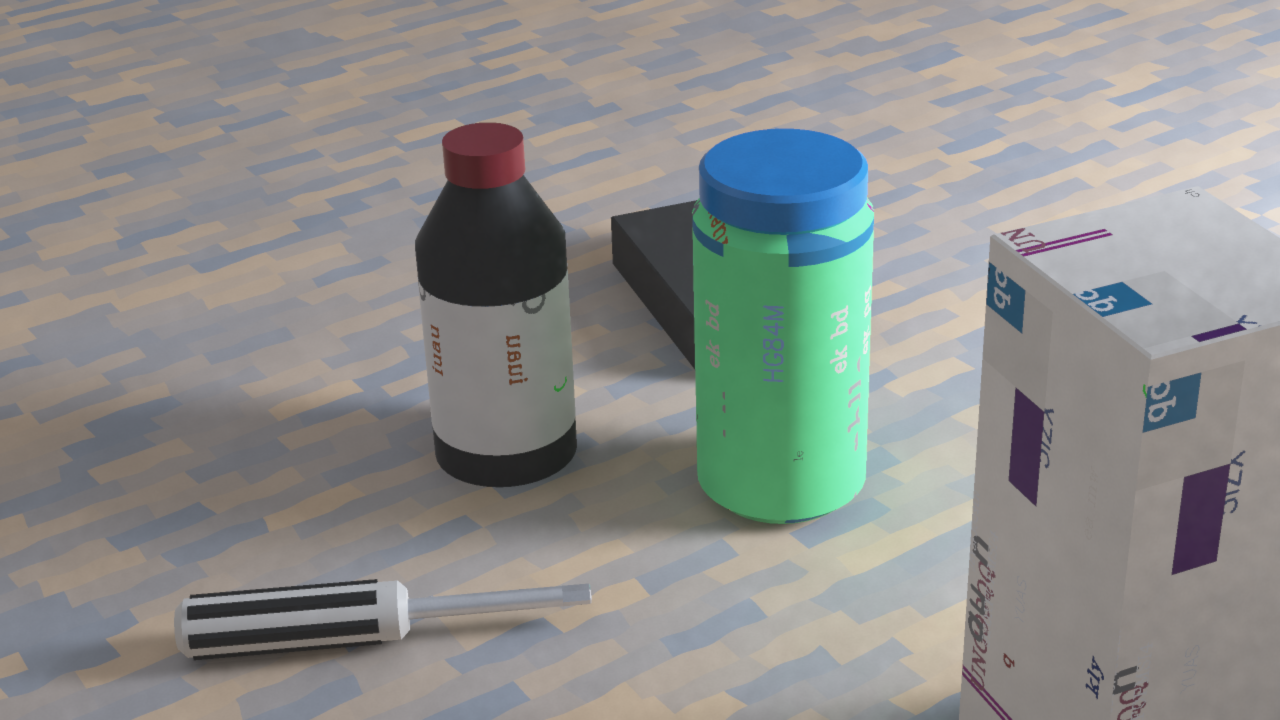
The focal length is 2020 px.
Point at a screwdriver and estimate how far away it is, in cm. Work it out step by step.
Pixel: (333, 615)
Edges: (174, 629), (590, 593)
Span in pixels = sqrt((590 - 174)^2 + (629 - 593)^2) = 418 px
Real span ≈ 14.3 cm
Distance = focal length * real span / span in pixels = 2020 * 14.3 / 418 = 69.1 cm
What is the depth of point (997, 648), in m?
0.621
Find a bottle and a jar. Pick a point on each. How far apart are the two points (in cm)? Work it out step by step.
Bottle: at (495, 316), depth ≈ 74.9 cm
Jar: at (782, 323), depth ≈ 71.0 cm
Gap in the image plane ≈ 10.4 cm
Depth gap = 74.9 - 71.0 = 3.9 cm
Total distance = sqrt(gap in the image plane^2 + depth gap^2) = sqrt(10.4^2 + 3.9^2) = 11.1 cm
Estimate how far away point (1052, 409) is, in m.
0.558
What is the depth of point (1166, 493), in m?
0.533
